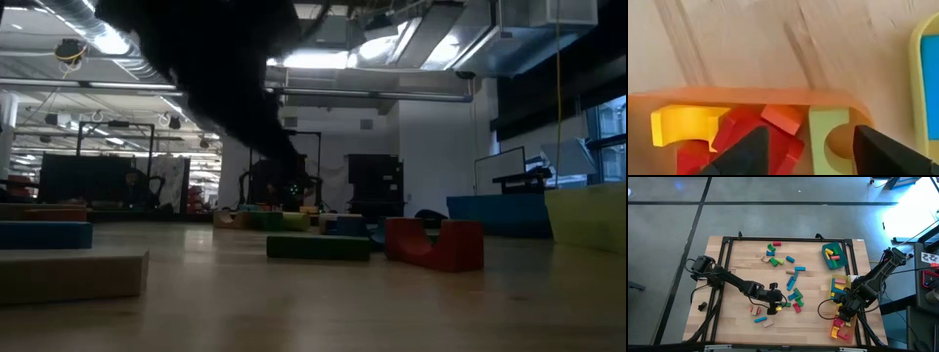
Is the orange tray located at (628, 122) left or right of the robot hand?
left
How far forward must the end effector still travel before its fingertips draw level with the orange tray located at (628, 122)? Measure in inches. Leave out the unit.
3.9
